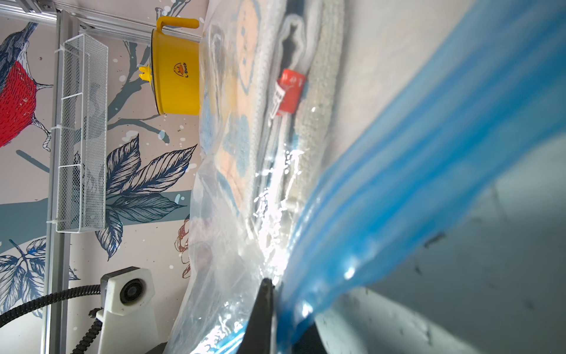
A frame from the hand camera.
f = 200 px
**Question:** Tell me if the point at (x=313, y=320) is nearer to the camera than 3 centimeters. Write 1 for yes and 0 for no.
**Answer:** 0

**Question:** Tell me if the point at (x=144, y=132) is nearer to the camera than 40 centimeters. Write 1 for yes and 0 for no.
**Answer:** 0

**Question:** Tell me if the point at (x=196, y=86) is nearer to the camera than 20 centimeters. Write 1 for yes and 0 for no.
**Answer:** 0

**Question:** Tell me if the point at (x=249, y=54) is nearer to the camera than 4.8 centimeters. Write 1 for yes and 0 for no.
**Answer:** 0

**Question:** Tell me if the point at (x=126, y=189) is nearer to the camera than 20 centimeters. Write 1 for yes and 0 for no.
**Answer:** 0

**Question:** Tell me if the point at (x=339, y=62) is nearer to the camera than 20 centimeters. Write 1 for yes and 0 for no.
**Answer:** 1

